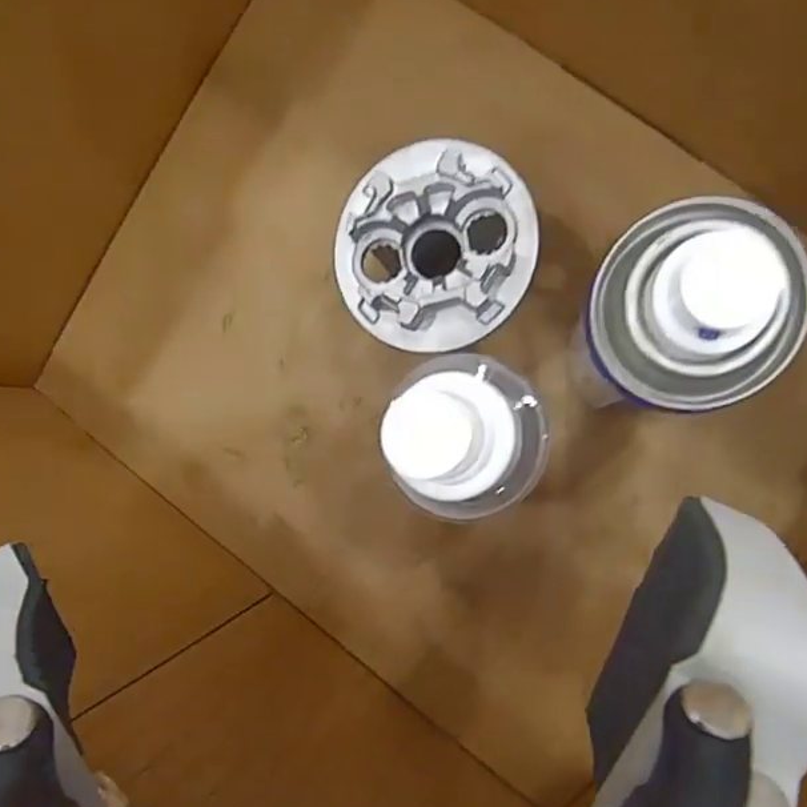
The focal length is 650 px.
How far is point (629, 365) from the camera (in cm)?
13.6
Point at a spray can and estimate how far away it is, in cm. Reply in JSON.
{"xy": [697, 313], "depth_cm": 11.8}
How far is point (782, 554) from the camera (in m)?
0.087
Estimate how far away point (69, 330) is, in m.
0.273
